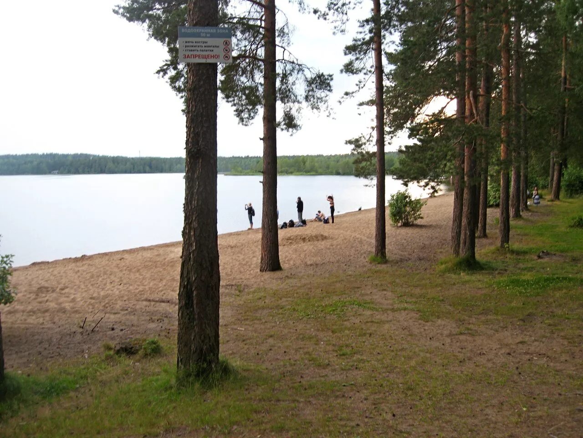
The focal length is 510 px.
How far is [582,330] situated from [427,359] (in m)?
2.47

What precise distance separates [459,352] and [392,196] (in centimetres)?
1579

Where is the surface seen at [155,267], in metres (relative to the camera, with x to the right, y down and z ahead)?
(-3.97, 1.40, 14.82)

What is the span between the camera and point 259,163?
79.5 meters

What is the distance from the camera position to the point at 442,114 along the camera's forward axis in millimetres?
12438

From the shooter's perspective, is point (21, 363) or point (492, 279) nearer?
point (21, 363)

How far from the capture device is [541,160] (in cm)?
2414

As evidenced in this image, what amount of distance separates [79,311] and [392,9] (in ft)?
30.7

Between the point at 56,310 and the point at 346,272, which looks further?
the point at 346,272

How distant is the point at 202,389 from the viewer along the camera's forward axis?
4.55 metres

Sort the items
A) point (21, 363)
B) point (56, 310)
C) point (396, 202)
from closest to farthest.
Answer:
point (21, 363), point (56, 310), point (396, 202)

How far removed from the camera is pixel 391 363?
5352mm

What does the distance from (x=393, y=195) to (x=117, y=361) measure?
16868 mm

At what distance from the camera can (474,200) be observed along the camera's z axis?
36.3ft

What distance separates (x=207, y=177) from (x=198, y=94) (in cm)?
78

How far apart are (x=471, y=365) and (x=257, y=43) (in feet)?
29.2

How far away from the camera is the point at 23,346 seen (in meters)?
6.54

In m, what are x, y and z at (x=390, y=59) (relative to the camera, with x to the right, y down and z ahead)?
(2.32, -3.73, 11.93)

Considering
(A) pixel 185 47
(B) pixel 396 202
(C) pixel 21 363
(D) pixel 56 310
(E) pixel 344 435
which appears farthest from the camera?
(B) pixel 396 202

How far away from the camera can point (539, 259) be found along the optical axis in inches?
480

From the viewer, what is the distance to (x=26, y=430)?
12.4 feet

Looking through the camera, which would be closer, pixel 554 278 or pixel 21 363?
pixel 21 363

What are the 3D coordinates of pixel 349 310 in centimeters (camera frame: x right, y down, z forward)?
(90, 144, 793)
